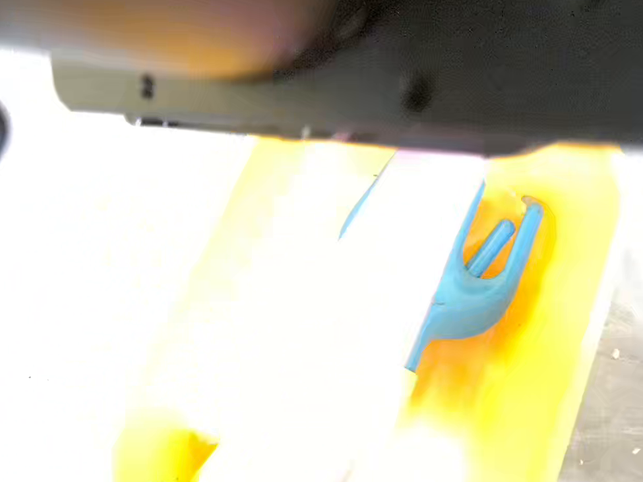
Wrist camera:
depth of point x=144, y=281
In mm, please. Maybe 255 millimeters.
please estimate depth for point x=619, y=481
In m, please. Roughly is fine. Close to 0.23 meters.
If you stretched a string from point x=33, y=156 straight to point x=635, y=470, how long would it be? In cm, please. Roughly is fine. 38 centimeters
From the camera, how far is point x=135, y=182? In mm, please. Approximately 272 millimeters.
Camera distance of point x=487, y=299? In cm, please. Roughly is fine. 22 centimeters.
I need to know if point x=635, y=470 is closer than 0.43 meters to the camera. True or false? True
